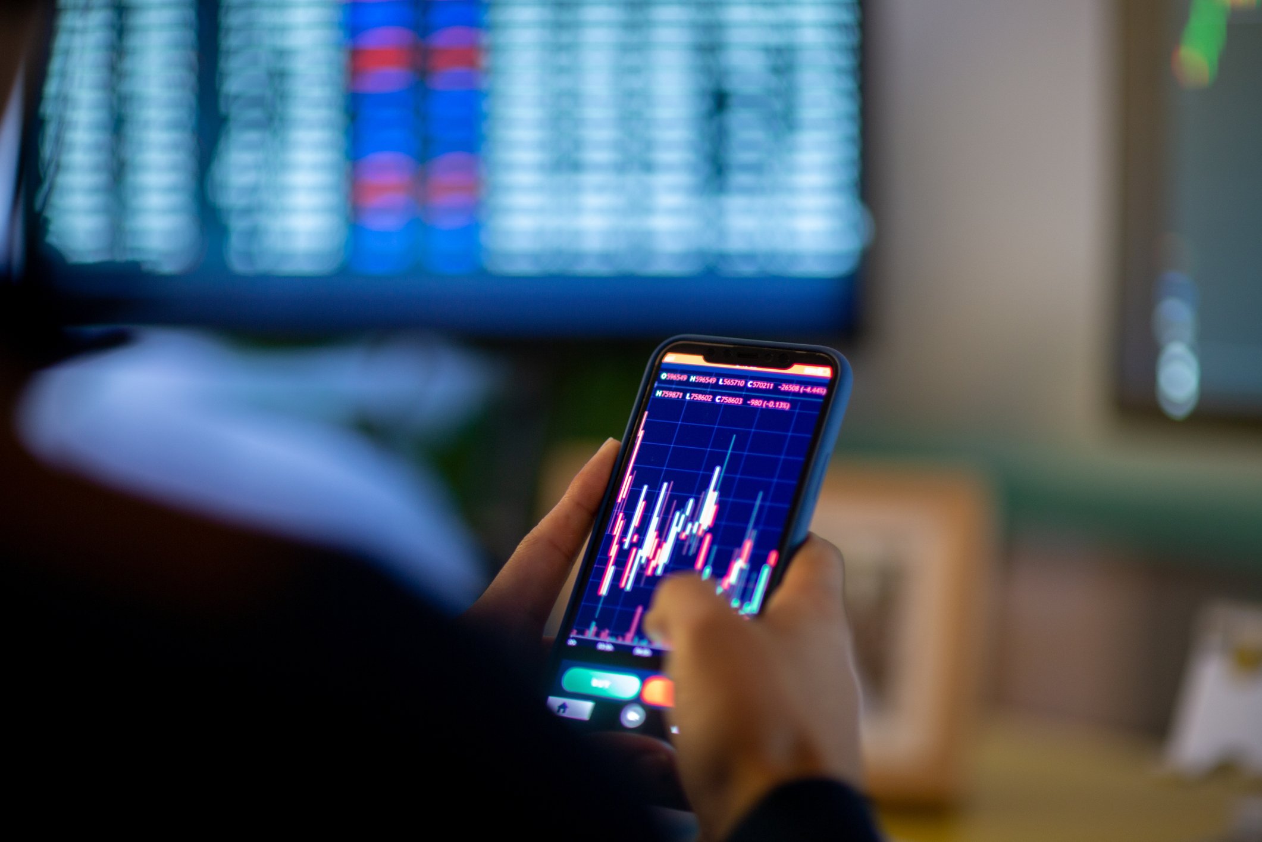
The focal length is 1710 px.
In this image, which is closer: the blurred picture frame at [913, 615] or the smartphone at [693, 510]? smartphone
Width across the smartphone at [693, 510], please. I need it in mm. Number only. 78
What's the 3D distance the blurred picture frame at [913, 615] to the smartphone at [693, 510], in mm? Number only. 417
